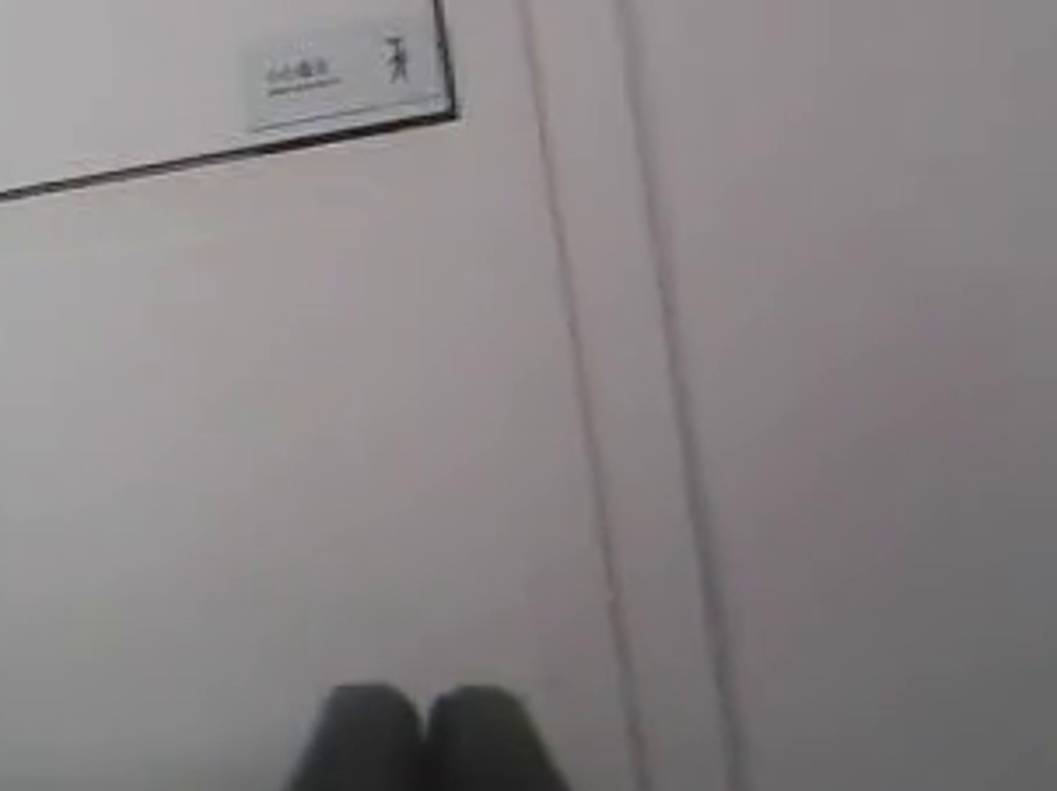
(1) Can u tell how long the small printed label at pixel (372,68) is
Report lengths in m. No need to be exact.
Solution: roughly 0.13 metres
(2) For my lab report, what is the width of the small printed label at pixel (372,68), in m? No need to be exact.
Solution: roughly 0.06 metres
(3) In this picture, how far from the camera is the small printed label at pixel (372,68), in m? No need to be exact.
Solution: roughly 1.09 metres
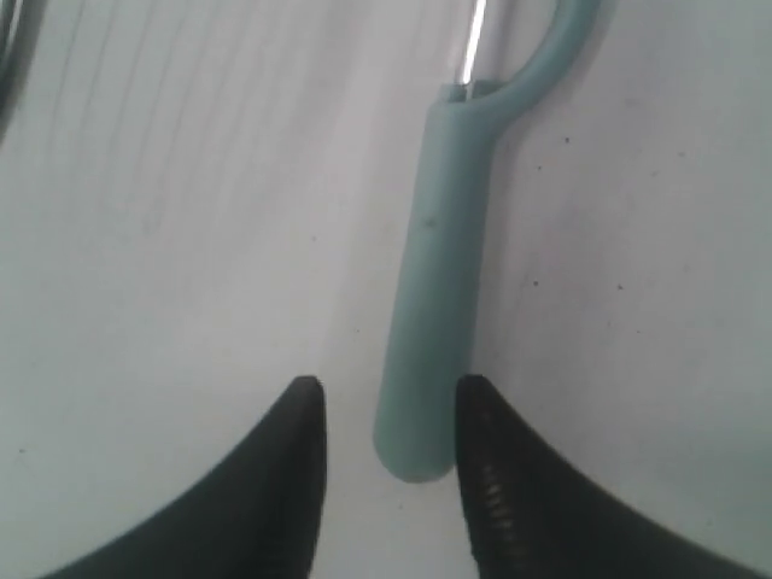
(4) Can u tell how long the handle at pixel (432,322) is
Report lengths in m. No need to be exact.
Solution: roughly 0.10 metres
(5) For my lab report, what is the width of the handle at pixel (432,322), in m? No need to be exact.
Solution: roughly 0.02 metres
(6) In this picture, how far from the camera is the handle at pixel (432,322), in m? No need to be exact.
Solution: roughly 0.15 metres
